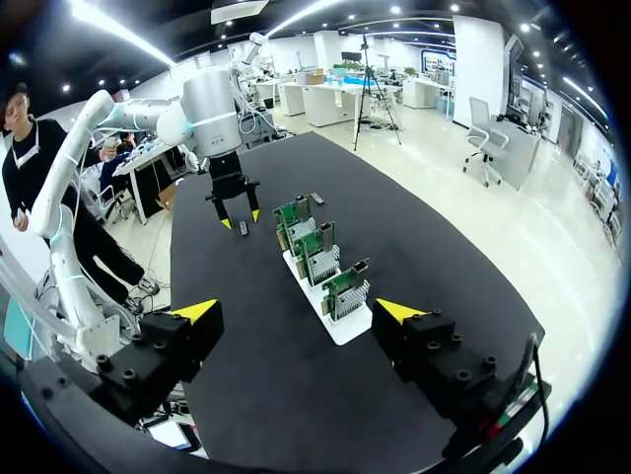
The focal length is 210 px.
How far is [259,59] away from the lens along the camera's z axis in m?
1.922

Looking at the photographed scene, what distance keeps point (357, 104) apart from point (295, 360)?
2776 millimetres

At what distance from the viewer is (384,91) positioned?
2.335 m

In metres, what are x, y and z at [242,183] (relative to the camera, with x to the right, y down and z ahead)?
(-0.136, -0.104, 0.441)

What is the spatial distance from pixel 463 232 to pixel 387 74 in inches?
99.77

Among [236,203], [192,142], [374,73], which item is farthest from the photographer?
[374,73]

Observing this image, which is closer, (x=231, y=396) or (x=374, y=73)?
(x=231, y=396)

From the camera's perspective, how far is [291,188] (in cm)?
61.5

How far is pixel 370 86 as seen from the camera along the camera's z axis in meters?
2.210

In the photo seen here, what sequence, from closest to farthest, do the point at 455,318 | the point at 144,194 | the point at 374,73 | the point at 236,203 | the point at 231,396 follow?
the point at 231,396 → the point at 455,318 → the point at 236,203 → the point at 144,194 → the point at 374,73

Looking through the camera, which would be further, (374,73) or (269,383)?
(374,73)

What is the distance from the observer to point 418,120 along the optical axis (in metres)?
3.012

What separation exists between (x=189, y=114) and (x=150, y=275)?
1.705m

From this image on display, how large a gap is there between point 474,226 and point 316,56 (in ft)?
20.917

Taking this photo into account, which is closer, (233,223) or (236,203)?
(233,223)

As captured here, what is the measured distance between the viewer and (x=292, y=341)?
0.313m

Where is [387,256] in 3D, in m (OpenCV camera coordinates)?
(0.173, 0.054, 0.400)

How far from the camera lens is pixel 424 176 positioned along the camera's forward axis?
182.3 cm

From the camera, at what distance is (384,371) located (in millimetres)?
251

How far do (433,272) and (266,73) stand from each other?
277.0 cm

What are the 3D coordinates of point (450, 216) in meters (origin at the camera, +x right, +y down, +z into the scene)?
(1.210, -0.110, 1.412)

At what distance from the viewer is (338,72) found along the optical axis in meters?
3.251

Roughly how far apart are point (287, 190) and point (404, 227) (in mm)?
347
